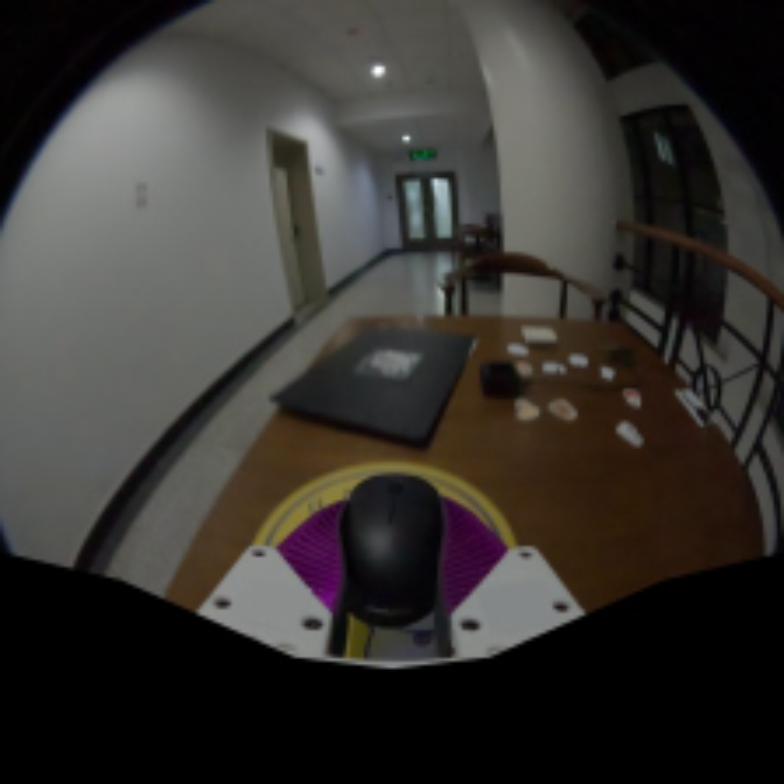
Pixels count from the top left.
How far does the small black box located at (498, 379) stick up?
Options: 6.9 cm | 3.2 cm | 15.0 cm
3.2 cm

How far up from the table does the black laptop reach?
1.9 cm.

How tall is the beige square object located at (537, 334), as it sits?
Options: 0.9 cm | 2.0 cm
2.0 cm

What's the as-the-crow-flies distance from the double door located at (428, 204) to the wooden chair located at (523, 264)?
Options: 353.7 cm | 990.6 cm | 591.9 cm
591.9 cm

